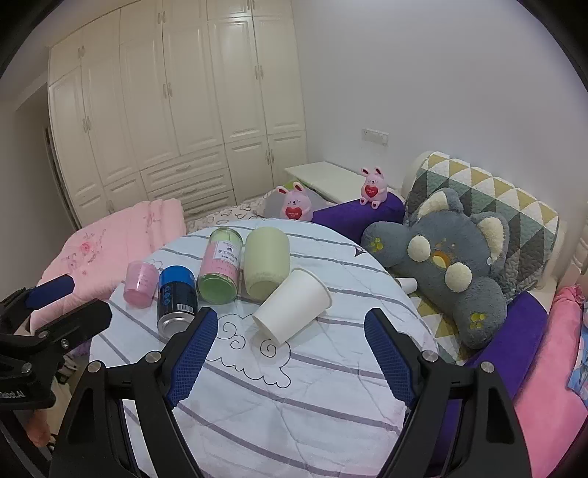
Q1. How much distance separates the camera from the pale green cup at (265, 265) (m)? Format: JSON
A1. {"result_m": 0.325}

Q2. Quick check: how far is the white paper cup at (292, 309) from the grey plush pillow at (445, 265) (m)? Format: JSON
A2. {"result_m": 0.595}

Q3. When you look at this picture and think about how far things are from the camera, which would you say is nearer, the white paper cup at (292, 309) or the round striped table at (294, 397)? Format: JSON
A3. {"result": "round striped table"}

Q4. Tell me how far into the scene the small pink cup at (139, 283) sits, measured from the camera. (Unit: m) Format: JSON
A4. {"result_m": 0.328}

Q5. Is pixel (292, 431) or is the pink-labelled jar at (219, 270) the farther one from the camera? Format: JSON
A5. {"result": "pink-labelled jar at (219, 270)"}

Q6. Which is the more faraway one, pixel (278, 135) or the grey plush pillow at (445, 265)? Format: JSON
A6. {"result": "pixel (278, 135)"}

